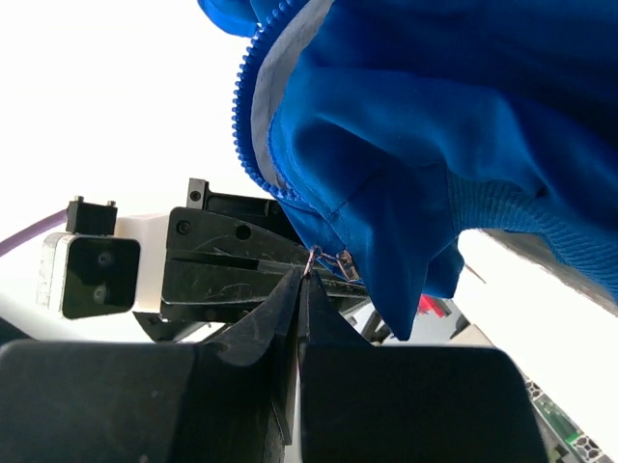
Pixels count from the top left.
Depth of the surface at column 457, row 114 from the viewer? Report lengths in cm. Looks like 9.3 centimetres.
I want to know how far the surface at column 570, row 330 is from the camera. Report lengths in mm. Estimated at 257 millimetres.
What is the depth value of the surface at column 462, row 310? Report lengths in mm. The camera is 986 millimetres from the surface at column 462, row 310.
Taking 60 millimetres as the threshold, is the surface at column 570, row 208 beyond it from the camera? yes
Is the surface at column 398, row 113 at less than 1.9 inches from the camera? no
